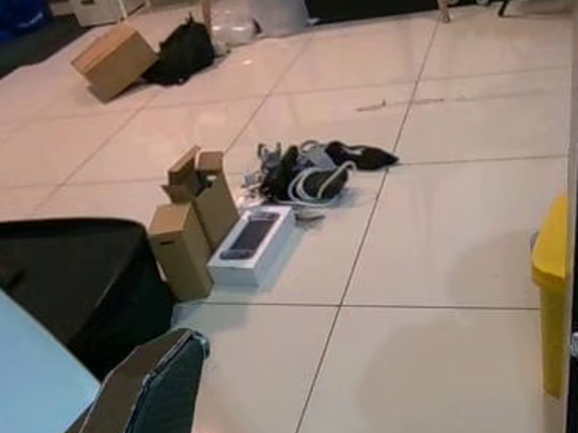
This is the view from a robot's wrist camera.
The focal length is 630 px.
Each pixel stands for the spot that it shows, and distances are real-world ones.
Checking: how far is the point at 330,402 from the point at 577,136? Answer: 0.86m.
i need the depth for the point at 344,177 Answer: 1.69m.
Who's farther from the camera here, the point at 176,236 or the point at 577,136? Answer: The point at 176,236.
